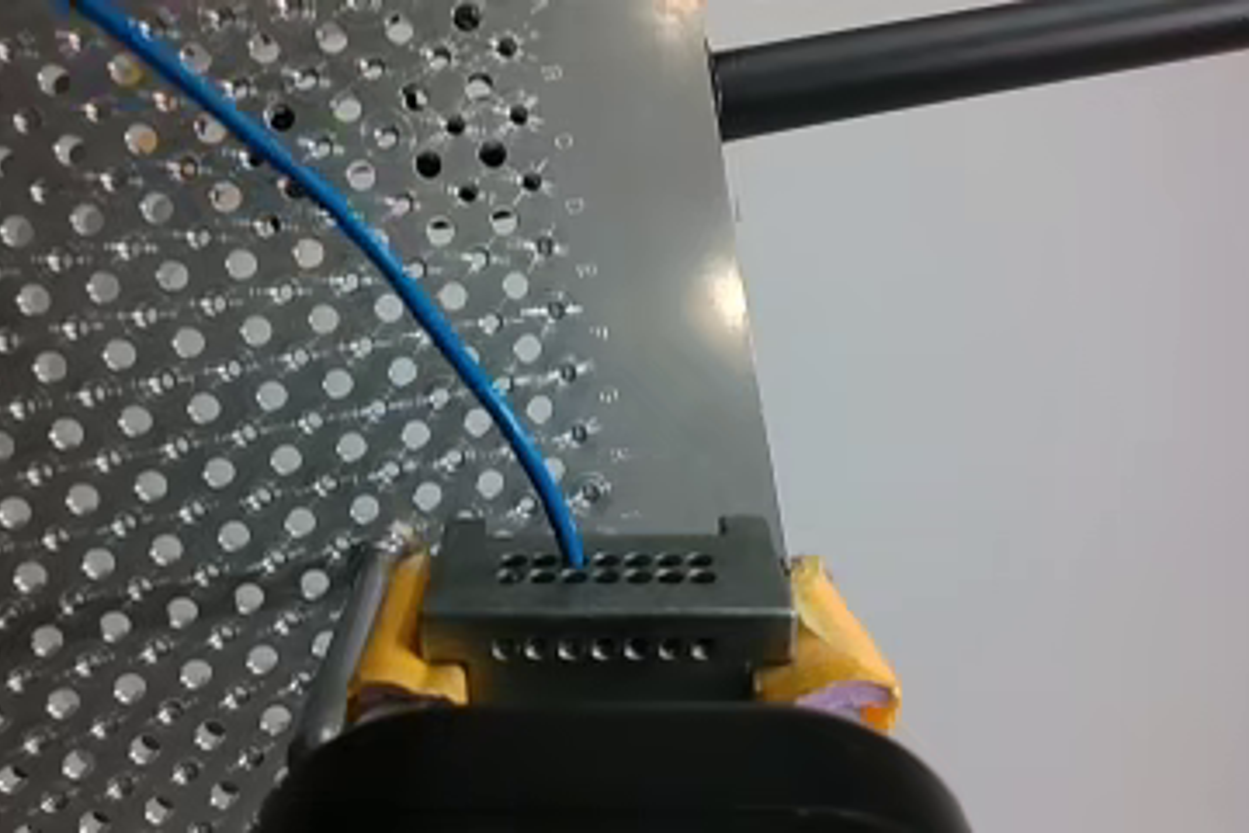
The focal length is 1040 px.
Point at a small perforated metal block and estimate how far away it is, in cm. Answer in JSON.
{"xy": [650, 626], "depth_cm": 11.4}
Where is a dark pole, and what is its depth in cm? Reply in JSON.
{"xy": [855, 74], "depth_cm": 36.3}
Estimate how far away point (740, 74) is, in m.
0.360
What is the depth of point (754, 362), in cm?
34.0
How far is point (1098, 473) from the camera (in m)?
0.386
